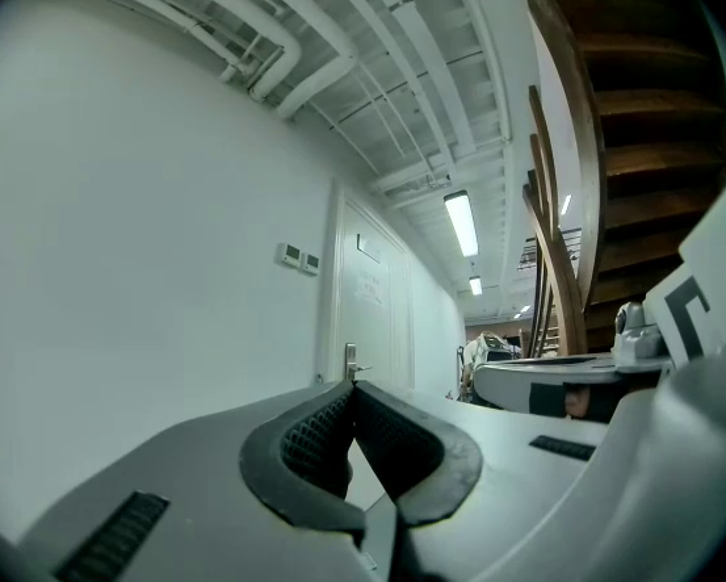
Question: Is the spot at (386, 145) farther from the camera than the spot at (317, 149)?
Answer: Yes

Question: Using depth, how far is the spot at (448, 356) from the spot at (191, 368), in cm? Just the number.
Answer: 374.2

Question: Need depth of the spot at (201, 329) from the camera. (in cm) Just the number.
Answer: 47.5

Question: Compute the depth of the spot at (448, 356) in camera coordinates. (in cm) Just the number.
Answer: 340.7

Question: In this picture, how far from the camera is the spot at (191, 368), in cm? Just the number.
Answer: 42.9

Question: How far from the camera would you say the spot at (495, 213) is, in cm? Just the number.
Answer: 222.2

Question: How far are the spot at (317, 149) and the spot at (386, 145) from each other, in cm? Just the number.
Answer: 67.8

